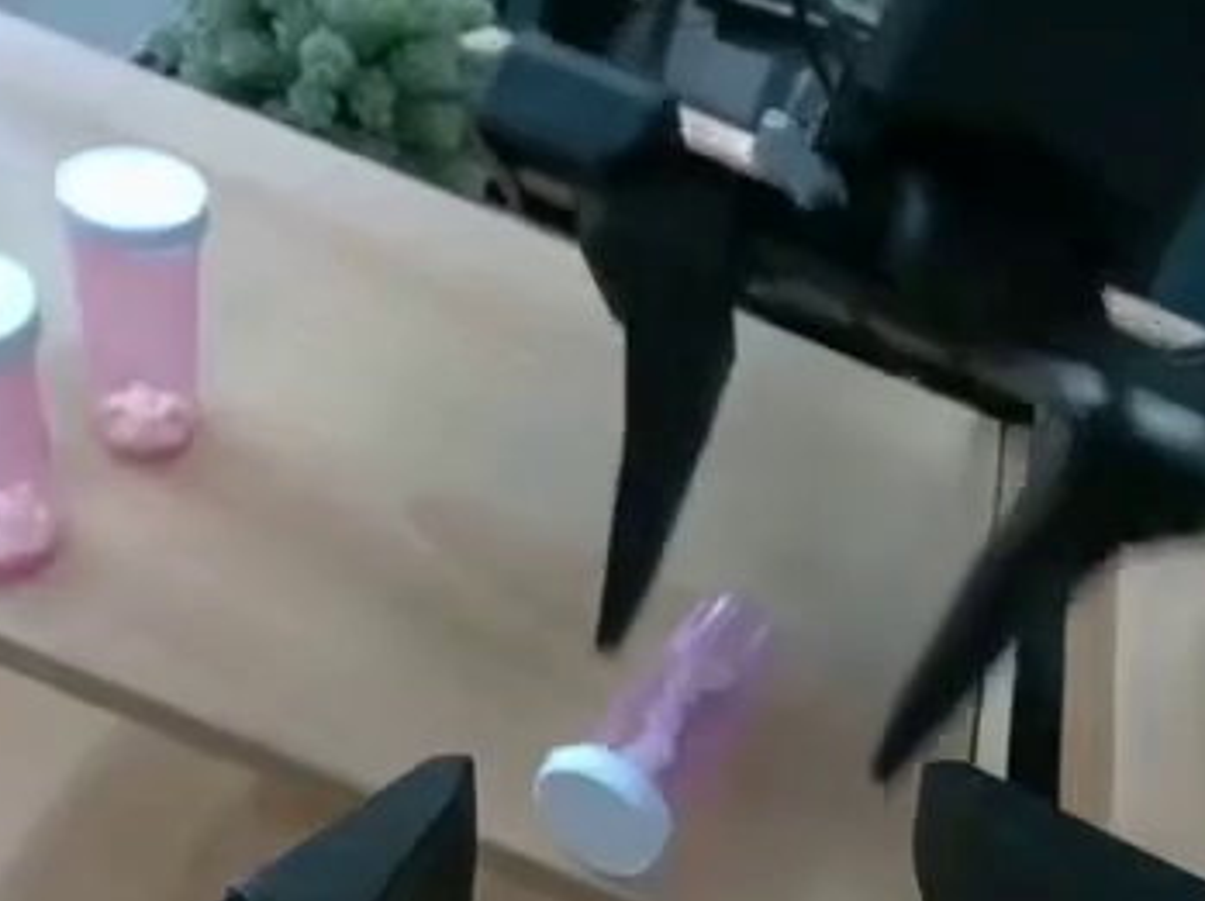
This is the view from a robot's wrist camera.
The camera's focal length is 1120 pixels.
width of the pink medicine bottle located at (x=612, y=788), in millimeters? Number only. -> 24
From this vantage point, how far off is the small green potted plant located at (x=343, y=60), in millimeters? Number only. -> 421
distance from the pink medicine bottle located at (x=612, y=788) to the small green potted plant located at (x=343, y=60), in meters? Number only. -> 0.338
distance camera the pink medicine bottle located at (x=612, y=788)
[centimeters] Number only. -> 20.9
